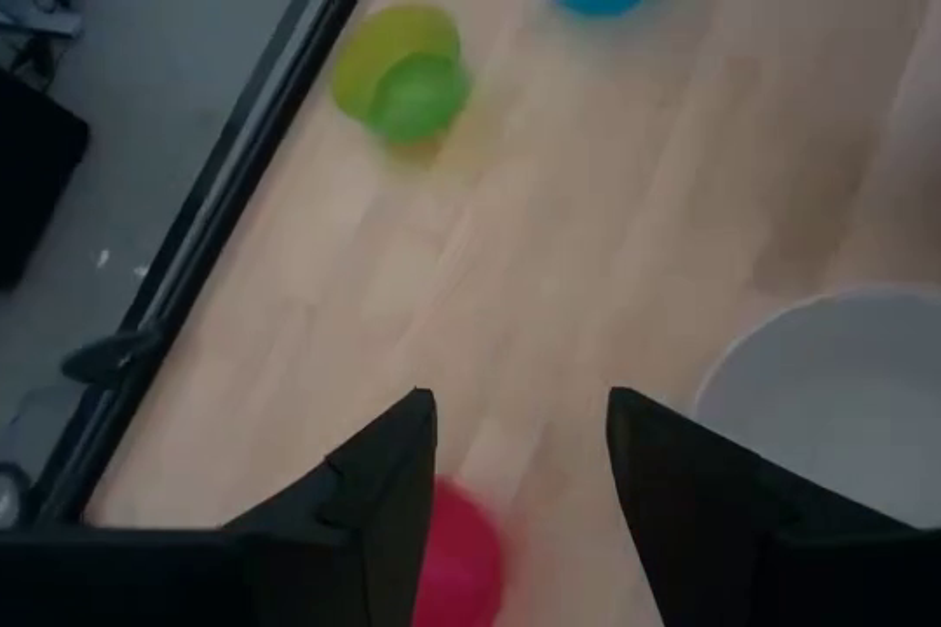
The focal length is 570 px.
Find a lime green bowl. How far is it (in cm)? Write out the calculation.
Location: (399, 77)
Opposite edges: (352, 35), (462, 106)
Size in pixels = sqrt((462 - 352)^2 + (106 - 35)^2) = 131 px
True size ≈ 12.0 cm
Distance from the camera = focal length * true size / size in pixels = 570 * 12.0 / 131 = 52.2 cm
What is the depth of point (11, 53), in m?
2.10
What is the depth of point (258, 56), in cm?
172.0
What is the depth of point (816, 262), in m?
0.36
